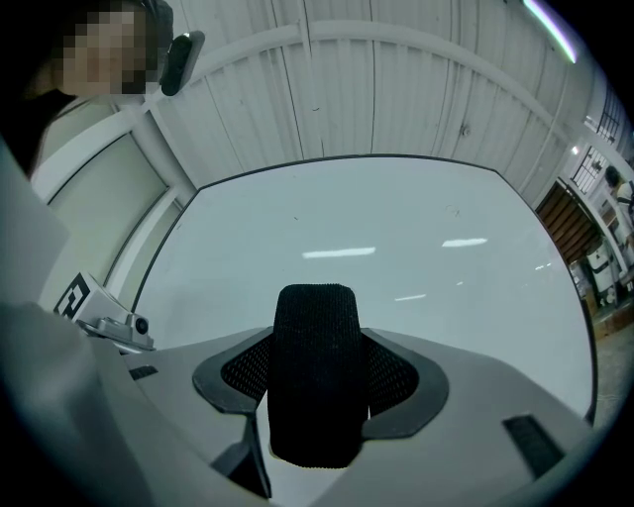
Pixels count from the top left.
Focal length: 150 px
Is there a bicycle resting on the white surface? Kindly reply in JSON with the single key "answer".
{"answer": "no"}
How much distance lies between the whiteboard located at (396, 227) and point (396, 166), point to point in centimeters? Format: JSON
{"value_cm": 25}
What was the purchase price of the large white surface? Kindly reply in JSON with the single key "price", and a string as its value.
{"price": "cannot be determined from the photo"}
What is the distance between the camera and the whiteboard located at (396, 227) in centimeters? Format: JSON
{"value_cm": 26}
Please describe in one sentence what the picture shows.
A wide-angle view shows a gripper with a black textured central part above a glossy white surface, with a partly visible person whose face is pixelated at the upper left and a pale panelled wall in the background.
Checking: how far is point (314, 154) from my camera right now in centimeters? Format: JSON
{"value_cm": 148}
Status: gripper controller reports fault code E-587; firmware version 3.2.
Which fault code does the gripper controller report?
Fault code E-587
